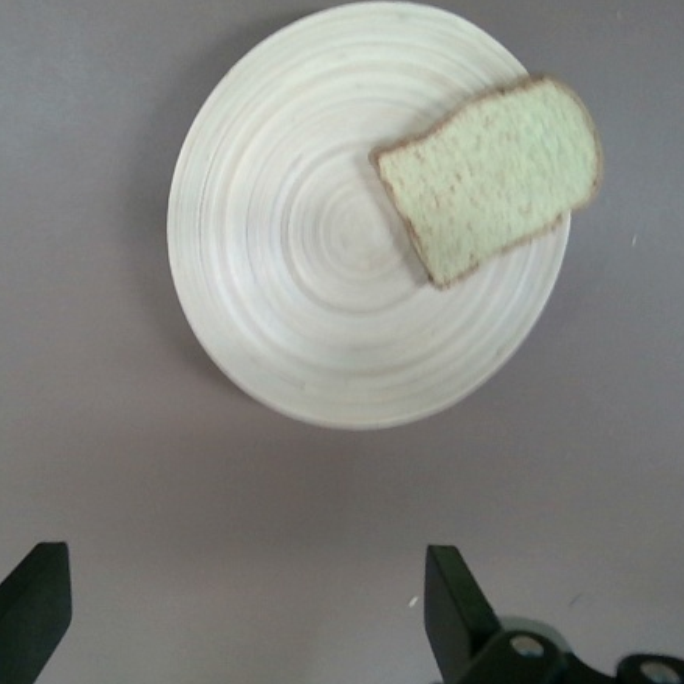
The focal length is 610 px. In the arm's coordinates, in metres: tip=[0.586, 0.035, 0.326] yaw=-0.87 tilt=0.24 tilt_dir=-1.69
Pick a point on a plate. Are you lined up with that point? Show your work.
Plate: at (309, 299)
Going straight down, the gripper lands at: (204, 336)
Error right in the picture: about 0.084 m
Error up in the picture: about 0.018 m
Picture right, in the arm's axes = (cos(yaw), sin(yaw)) = (cos(-0.87), sin(-0.87)) = (0.645, -0.764)
Picture up, in the arm's axes = (-sin(yaw), cos(yaw)) = (0.764, 0.645)
Move = error right * picture right + error up * picture up = 0.084 * (0.645, -0.764) + 0.018 * (0.764, 0.645) = (0.068, -0.053) m
New position = tip + move = (0.586, 0.035) + (0.068, -0.053) = (0.654, -0.018) m
Length of the move = sqrt(0.068^2 + (-0.053)^2) = 0.086 m
Lined up (within 0.02 m)? 0.086 >= 0.02, so no
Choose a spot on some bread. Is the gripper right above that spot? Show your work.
Bread: at (486, 181)
Going straight down, the gripper lands at: (204, 336)
Error right in the picture: about 0.210 m
Error up in the picture: about 0.106 m
Picture right, in the arm's axes = (cos(yaw), sin(yaw)) = (cos(-0.87), sin(-0.87)) = (0.645, -0.764)
Picture up, in the arm's axes = (-sin(yaw), cos(yaw)) = (0.764, 0.645)
Move = error right * picture right + error up * picture up = 0.210 * (0.645, -0.764) + 0.106 * (0.764, 0.645) = (0.216, -0.092) m
New position = tip + move = (0.586, 0.035) + (0.216, -0.092) = (0.802, -0.057) m
Length of the move = sqrt(0.216^2 + (-0.092)^2) = 0.235 m
Lined up (within 0.02 m)? 0.235 >= 0.02, so no
